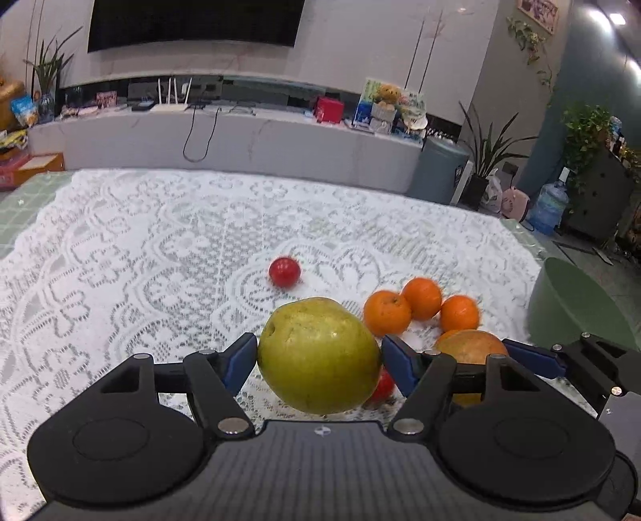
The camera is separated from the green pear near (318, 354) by 125 mm.
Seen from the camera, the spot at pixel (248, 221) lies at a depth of 385 mm.
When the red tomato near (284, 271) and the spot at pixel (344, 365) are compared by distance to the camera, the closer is the spot at pixel (344, 365).
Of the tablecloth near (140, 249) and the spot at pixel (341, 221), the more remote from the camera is the spot at pixel (341, 221).
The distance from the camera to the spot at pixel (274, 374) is 130 mm.
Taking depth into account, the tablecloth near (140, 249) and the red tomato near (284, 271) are 175 mm apart.
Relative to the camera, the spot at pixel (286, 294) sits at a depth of 297 mm.
